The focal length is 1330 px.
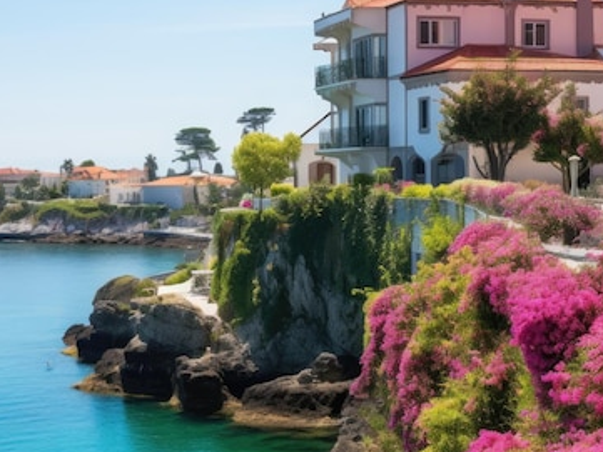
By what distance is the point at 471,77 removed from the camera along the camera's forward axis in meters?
56.6

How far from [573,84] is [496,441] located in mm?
44924

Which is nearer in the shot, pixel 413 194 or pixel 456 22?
pixel 413 194

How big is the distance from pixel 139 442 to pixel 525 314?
34.9m

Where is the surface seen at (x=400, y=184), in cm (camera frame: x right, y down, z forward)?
(418, -177, 5628)

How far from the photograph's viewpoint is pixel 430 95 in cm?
6247

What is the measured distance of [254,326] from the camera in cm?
6165

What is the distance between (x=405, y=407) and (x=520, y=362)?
4.18 m

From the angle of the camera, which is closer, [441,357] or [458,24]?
[441,357]

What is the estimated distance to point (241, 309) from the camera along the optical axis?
2482 inches

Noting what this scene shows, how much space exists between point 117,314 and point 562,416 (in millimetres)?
56973

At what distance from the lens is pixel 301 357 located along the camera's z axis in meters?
59.7

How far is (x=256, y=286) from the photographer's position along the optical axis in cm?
6249

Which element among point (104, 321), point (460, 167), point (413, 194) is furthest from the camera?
point (104, 321)

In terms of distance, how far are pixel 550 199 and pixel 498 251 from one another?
11.0 meters

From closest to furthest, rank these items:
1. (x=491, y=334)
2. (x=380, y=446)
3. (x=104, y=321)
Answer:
(x=491, y=334) → (x=380, y=446) → (x=104, y=321)

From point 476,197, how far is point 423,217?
7.49 meters

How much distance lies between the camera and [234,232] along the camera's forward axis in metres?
66.5

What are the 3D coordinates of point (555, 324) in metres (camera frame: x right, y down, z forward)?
(3.50, 1.36, 18.14)

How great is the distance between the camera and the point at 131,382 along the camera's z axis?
62.3m

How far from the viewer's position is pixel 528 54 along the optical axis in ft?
218

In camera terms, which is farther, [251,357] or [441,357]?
[251,357]

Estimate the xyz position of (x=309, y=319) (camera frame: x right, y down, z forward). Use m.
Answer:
(0.38, 4.27, 60.49)
